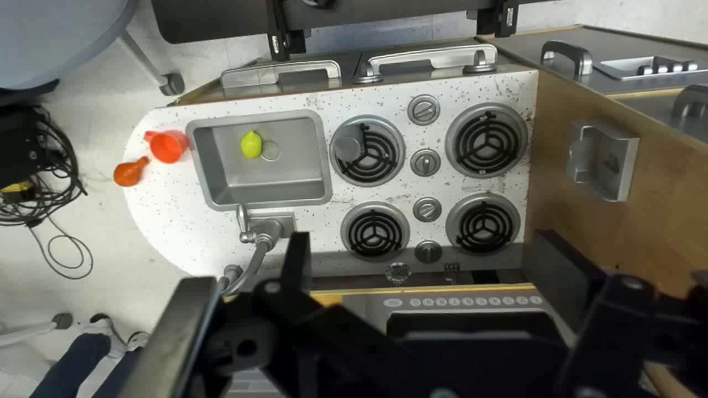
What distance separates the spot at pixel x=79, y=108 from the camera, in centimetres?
I'd estimate 128.9 cm.

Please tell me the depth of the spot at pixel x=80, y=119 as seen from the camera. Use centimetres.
Estimated at 130.6 cm.

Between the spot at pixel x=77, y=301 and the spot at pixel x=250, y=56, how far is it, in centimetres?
Straight line: 129.2 cm.

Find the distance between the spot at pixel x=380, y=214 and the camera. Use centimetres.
Roughly 76.1 cm from the viewpoint.

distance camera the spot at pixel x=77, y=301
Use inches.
Approximately 66.2 in.

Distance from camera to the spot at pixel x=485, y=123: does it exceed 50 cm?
Yep

